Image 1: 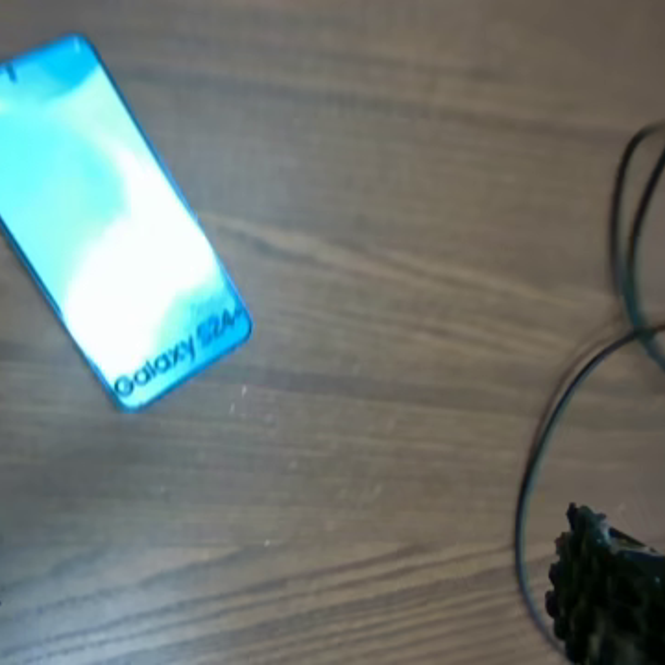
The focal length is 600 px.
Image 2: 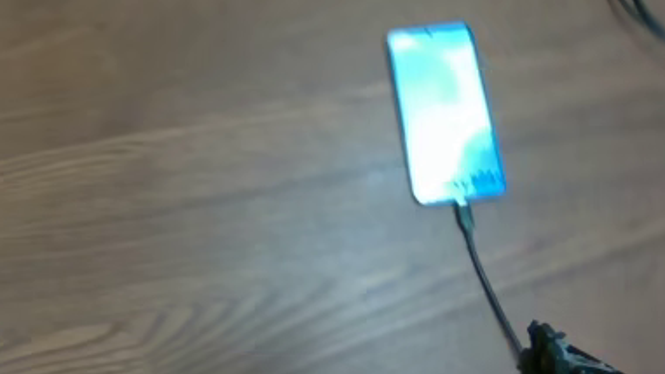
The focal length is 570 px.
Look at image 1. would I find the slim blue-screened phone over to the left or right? Left
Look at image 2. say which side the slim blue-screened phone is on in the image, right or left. Right
